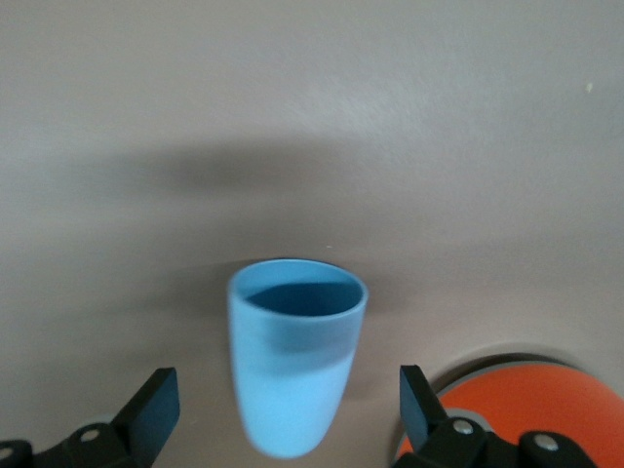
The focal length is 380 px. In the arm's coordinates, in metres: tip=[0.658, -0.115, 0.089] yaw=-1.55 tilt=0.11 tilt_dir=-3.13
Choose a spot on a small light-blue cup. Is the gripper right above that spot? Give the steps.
Small light-blue cup: pixel (297, 335)
Spot straight below the gripper: (292, 337)
Gap right in the picture ≈ 0.002 m
Gap up in the picture ≈ 0.001 m
Picture right, in the arm's axes = (cos(yaw), sin(yaw)) = (cos(-1.55), sin(-1.55)) = (0.021, -1.000)
Picture up, in the arm's axes = (-sin(yaw), cos(yaw)) = (1.000, 0.021)
Move = gap right × picture right + gap up × picture up = 0.002 × (0.021, -1.000) + 0.001 × (1.000, 0.021) = (0.001, -0.002) m
Goal = tip + move = (0.658, -0.115) + (0.001, -0.002) = (0.659, -0.117) m
Distance to move = √(0.001² + (-0.002)²) = 0.002 m
Lined up (within 0.02 m)? 0.002 < 0.02, so yes
